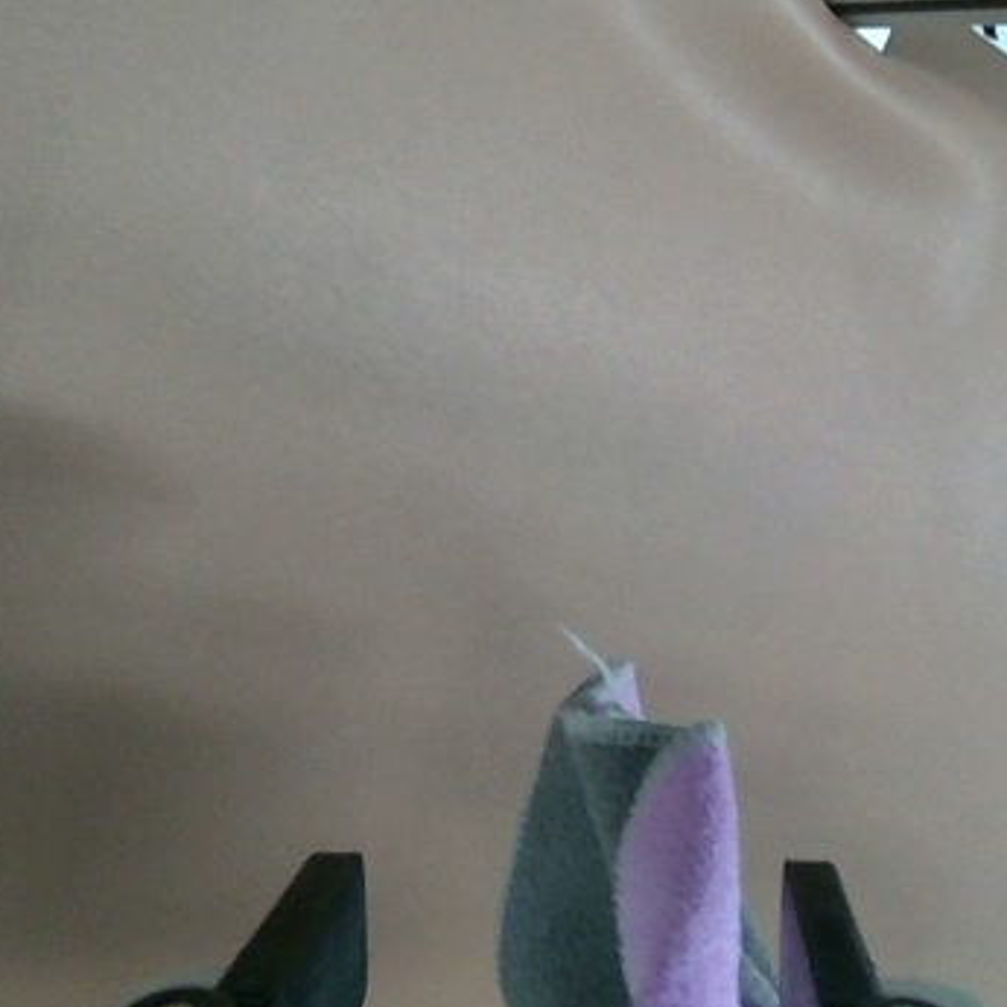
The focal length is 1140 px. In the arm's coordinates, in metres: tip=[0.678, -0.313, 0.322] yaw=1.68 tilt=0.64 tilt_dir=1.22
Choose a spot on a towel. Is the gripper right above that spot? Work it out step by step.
Towel: pixel (652, 935)
Going straight down, the gripper lands at: (126, 448)
Gap right in the picture ≈ 0.016 m
Gap up in the picture ≈ -0.006 m
Picture right, in the arm's axes = (cos(yaw), sin(yaw)) = (cos(1.68), sin(1.68)) = (-0.109, 0.994)
Picture up, in the arm's axes = (-sin(yaw), cos(yaw)) = (-0.994, -0.109)
Move = gap right * picture right + gap up * picture up = 0.016 * (-0.109, 0.994) + (-0.006) * (-0.994, -0.109) = (0.004, 0.017) m
Target = tip + move = (0.678, -0.313) + (0.004, 0.017) = (0.682, -0.296) m
Length of the move = sqrt(0.004^2 + 0.017^2) = 0.017 m
Lined up (within 0.02 m)? 0.017 < 0.02, so yes
